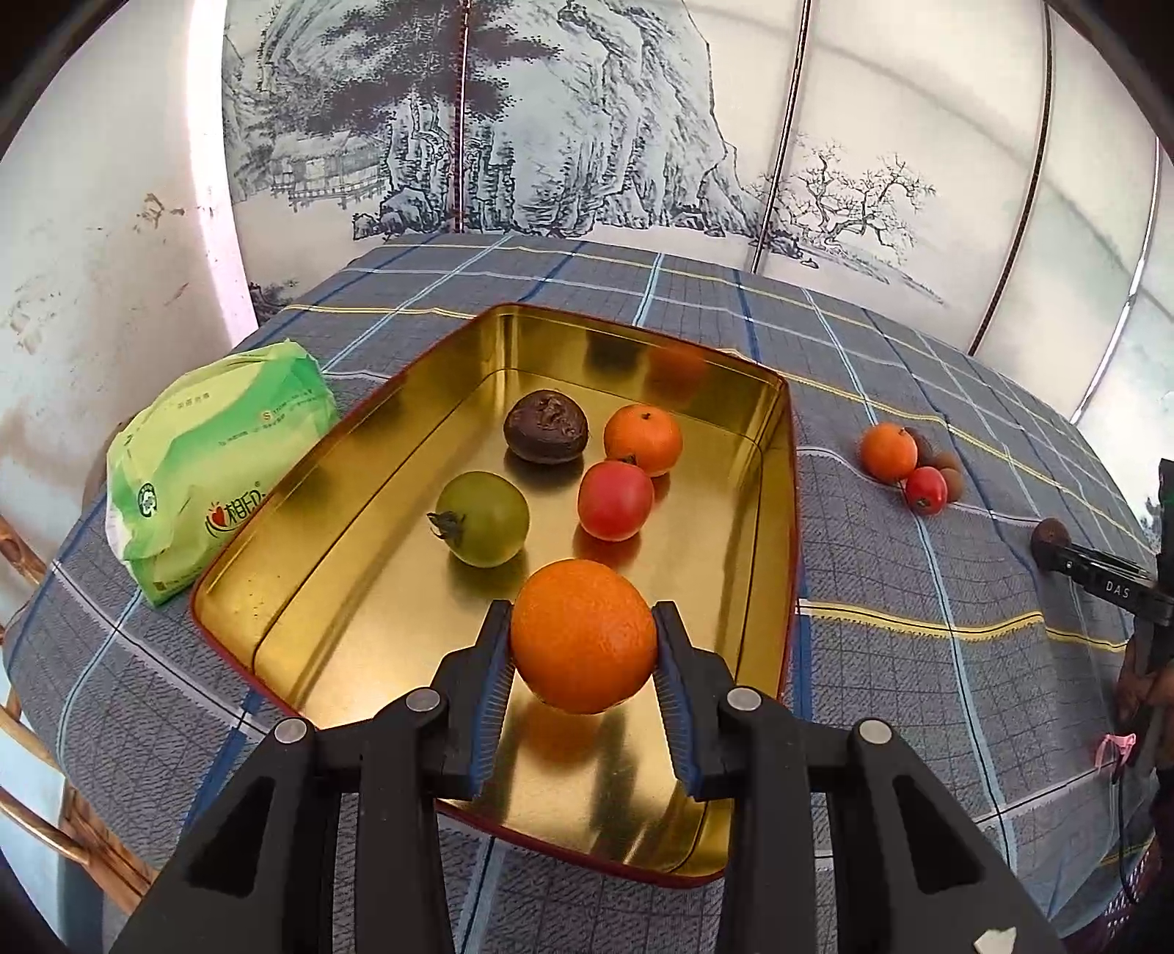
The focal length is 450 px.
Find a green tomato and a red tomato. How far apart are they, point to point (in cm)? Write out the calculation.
Green tomato: at (485, 517), depth ≈ 16.1 cm
Red tomato: at (614, 500), depth ≈ 18.0 cm
Offset across the image ≈ 4.8 cm
Depth offset = 18.0 - 16.1 = 1.9 cm
Distance = √(offset across the image² + depth offset²) = √(4.8² + 1.9²) = 5.2 cm
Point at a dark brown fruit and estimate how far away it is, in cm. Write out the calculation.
Location: (545, 425)
Edge pixels: (503, 433), (587, 421)
Span in pixels = √((587 - 503)² + (433 - 421)²) = 85 px
Real span ≈ 4.1 cm
Depth = focal length · real span / span in pixels = 450 · 4.1 / 85 = 21.7 cm
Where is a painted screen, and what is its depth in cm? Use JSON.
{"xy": [551, 110], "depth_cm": 47.8}
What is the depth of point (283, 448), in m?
0.16
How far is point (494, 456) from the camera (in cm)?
22.7
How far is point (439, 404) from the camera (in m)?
0.23
